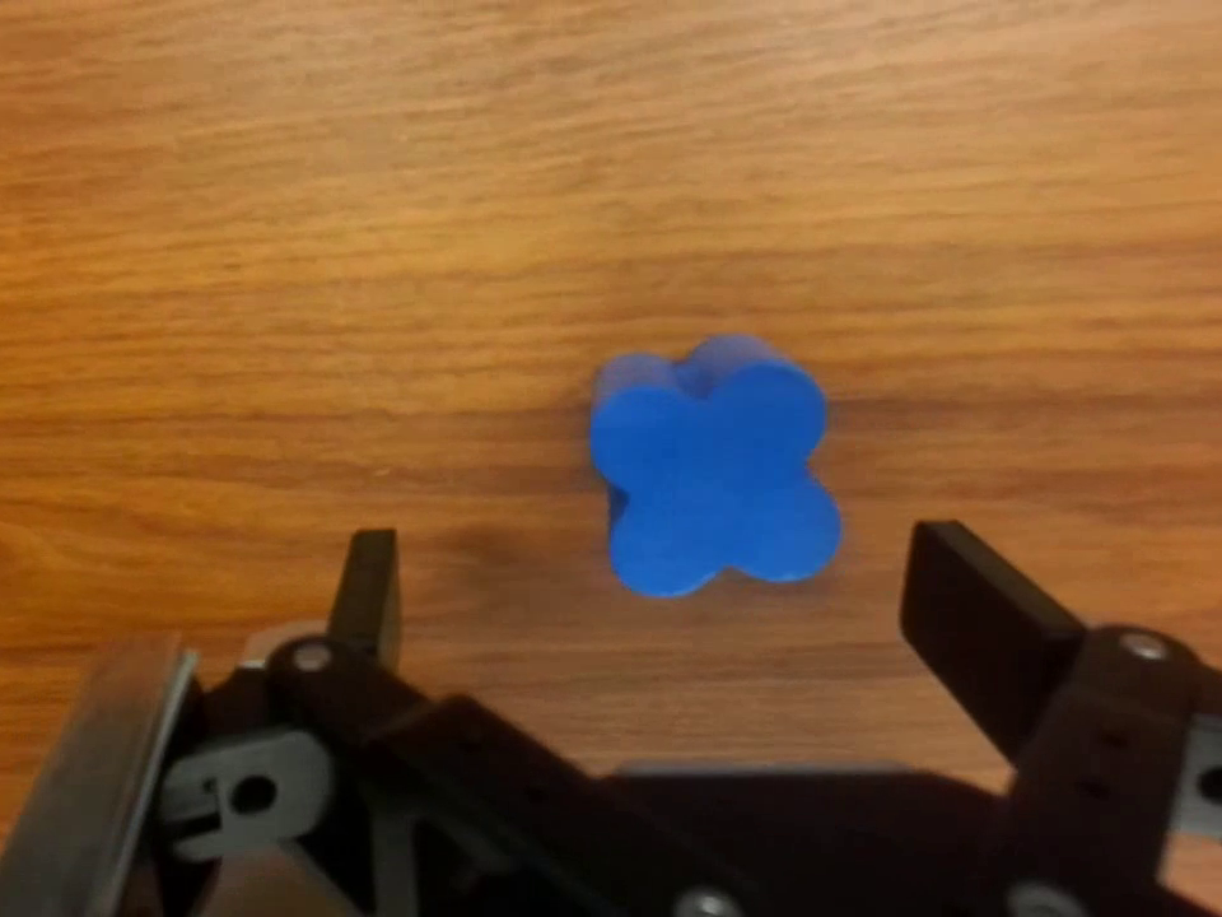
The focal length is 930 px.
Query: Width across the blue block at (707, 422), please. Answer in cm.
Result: about 3.5 cm
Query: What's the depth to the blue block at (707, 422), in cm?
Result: about 15.7 cm
